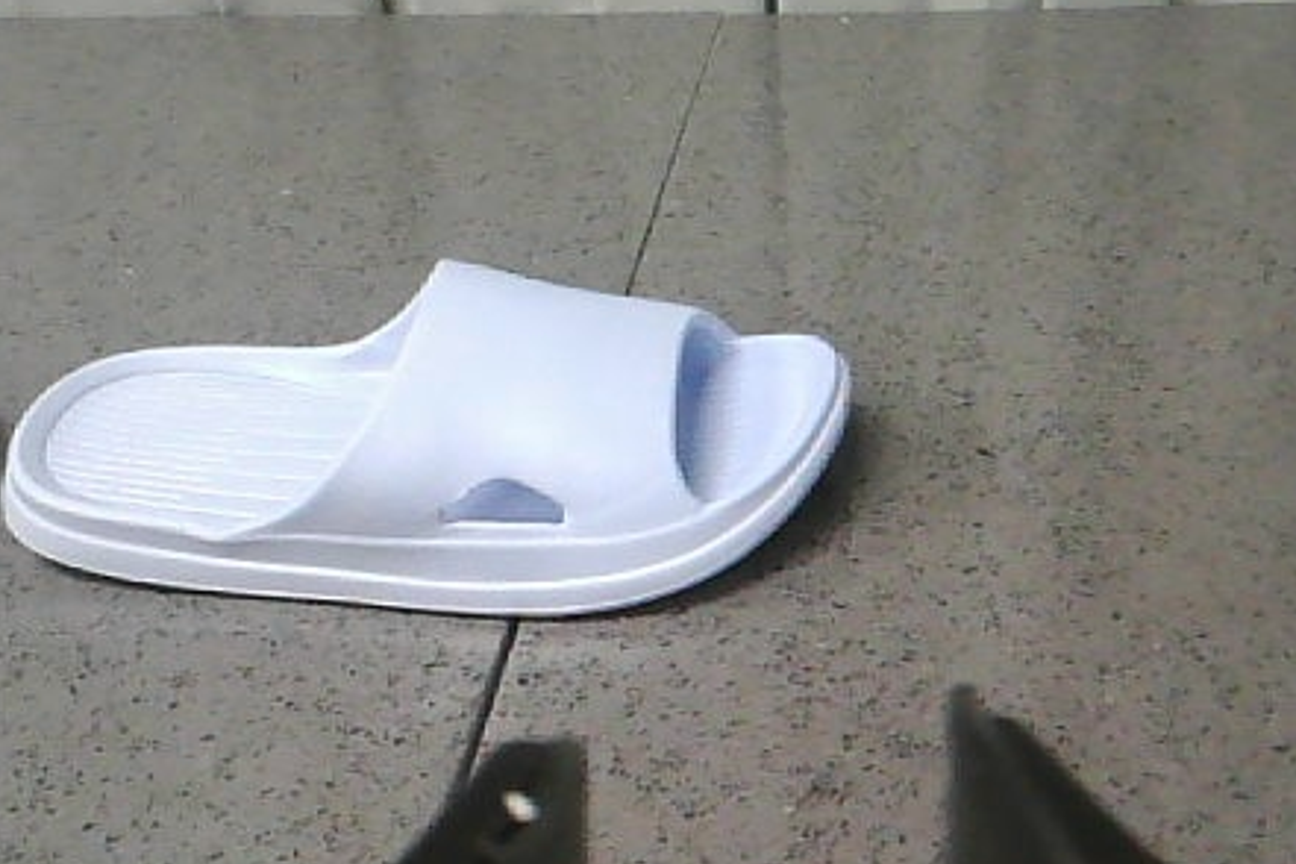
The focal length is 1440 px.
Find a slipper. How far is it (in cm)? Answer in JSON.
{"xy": [527, 448], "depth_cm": 37.4}
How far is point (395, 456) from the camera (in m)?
0.368
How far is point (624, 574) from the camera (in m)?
0.373
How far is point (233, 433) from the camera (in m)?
0.410
